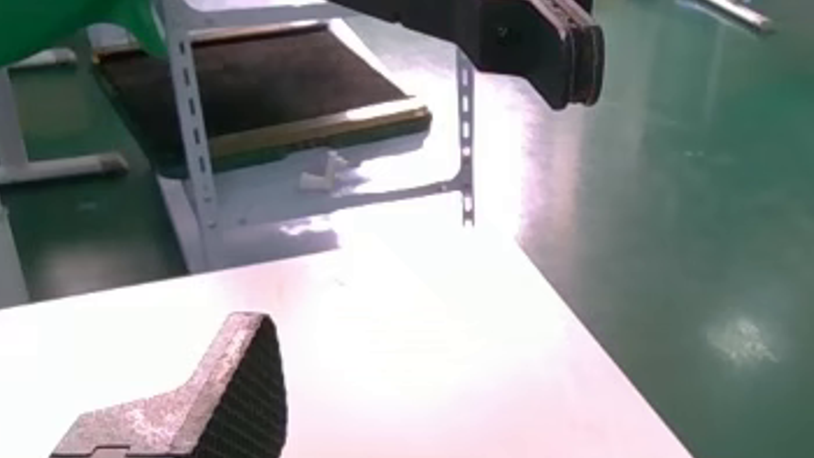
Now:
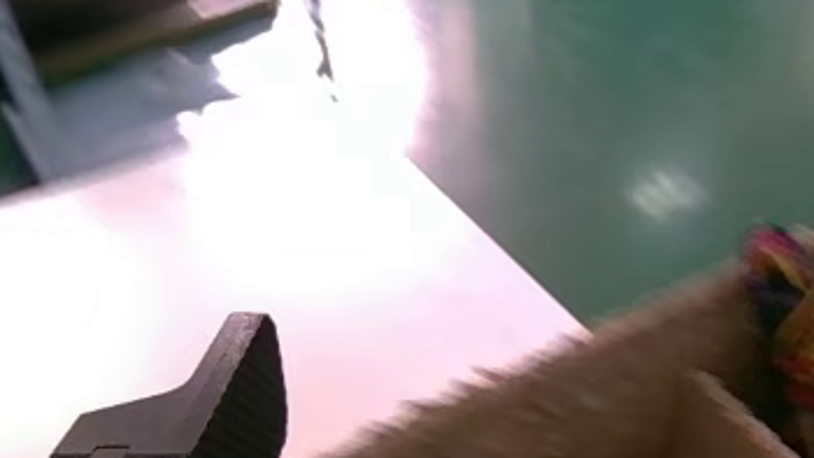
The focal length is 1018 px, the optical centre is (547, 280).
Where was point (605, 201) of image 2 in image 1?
[694, 339]
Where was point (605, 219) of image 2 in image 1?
[696, 357]
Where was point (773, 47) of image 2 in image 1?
out of view
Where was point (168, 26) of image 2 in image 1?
[328, 126]
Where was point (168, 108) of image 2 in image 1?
[321, 204]
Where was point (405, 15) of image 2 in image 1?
[524, 134]
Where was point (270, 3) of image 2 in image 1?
[423, 118]
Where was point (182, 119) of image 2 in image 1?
[333, 217]
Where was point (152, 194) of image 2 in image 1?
[319, 284]
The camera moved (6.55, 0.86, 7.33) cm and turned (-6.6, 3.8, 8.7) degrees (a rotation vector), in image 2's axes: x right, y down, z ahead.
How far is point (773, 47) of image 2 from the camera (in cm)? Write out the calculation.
In image 1: out of view, so can't triangulate
Estimated depth: about 267.2 cm
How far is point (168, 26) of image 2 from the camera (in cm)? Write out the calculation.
In image 1: (328, 126)
Lens distortion: small
With the camera's turn undone = (328, 126) rotated by (6.6, -3.8, -8.7) degrees = (220, 42)
Shift in x = 220 - 168 = 52 px
Pixels from centre = 220 - 547 = -327 px
Depth = (focal length * move right - pixels from centre * move ahead) / shift = (1018 * 6.55 - (-327) * 7.33) / 52 = (6667.9 - (-2396.91)) / 52 = 9064.81 / 52 = 174.3 cm
